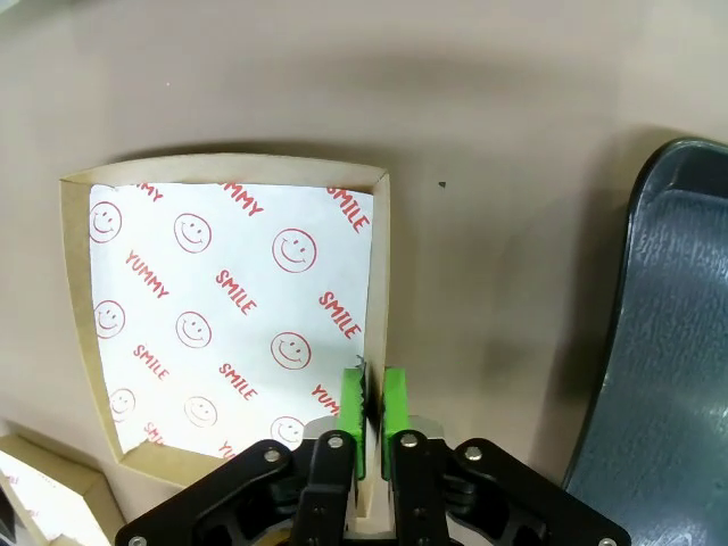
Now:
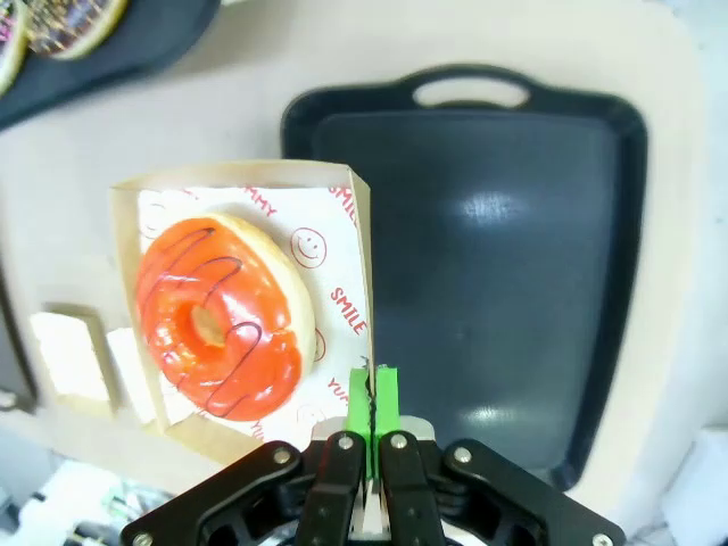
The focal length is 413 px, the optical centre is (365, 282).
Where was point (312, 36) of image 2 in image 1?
[643, 21]
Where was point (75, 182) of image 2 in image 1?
[42, 237]
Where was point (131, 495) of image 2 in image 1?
out of view
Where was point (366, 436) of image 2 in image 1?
on the gripper
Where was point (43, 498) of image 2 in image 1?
out of view
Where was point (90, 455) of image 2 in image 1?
out of view
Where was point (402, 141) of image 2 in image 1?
out of view
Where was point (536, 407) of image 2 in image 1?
out of view
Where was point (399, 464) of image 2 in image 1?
on the gripper
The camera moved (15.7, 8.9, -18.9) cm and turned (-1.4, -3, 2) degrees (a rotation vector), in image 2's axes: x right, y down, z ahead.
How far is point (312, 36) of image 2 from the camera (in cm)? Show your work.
Same point in image 1: (643, 21)
Lens distortion: too large to triangulate
Depth ≈ 29.4 cm
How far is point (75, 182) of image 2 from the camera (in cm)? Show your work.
Same point in image 1: (42, 237)
Lens distortion: too large to triangulate
Depth ≈ 37.0 cm
